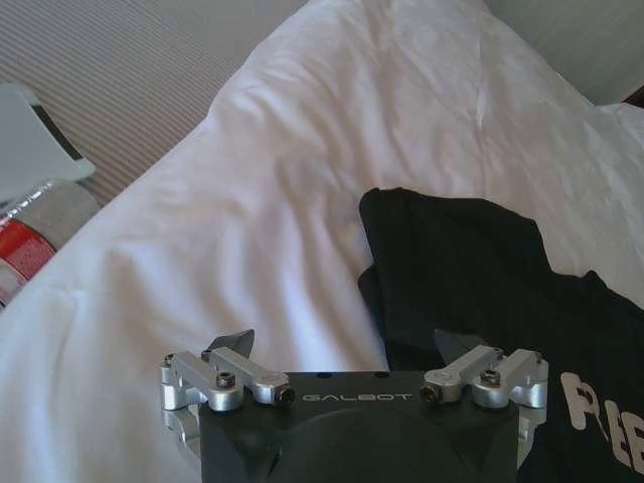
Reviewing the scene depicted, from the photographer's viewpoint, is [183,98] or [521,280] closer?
[521,280]

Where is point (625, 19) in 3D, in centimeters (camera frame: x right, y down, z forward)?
(210.6, -158.8, 275.4)

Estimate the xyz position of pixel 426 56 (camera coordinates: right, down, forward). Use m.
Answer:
(0.180, -0.334, 0.692)

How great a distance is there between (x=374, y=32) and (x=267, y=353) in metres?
0.584

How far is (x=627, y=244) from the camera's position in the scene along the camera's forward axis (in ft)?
2.261

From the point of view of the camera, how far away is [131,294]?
0.217 metres

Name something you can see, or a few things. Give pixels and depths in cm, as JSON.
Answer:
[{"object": "sleeve", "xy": [423, 252], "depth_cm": 34.1}]

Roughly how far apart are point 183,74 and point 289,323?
0.507 meters

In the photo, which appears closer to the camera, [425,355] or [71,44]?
[425,355]

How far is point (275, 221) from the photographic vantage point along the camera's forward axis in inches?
11.47

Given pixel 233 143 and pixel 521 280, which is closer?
pixel 233 143

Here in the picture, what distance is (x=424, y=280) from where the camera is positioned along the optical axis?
33.2cm

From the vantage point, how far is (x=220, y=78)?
65.1cm

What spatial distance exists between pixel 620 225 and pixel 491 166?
0.367 metres

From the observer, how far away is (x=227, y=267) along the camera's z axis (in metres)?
0.258

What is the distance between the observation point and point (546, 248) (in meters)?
0.511

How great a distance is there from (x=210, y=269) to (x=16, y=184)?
26.5 centimetres

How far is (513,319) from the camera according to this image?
35.7cm
